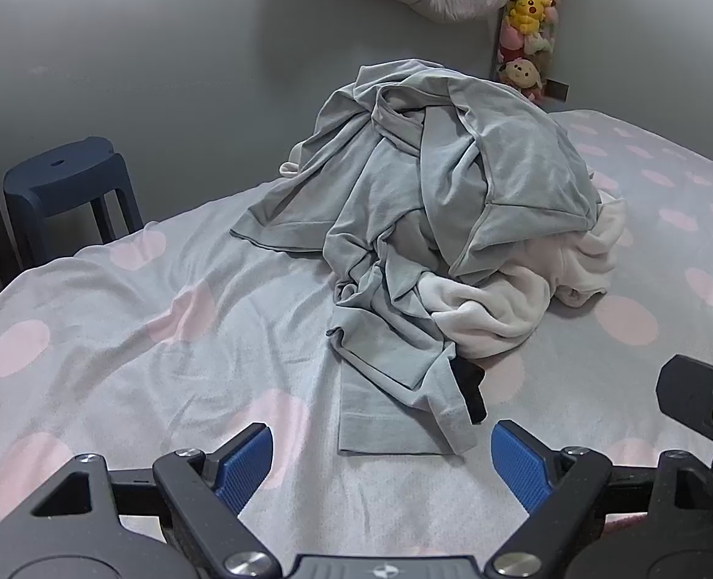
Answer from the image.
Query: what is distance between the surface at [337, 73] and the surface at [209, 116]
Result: 0.501 metres.
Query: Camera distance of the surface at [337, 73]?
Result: 1.545 metres.
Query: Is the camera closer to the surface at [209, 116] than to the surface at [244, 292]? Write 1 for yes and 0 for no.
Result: 0
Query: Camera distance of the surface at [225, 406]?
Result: 0.294 metres.
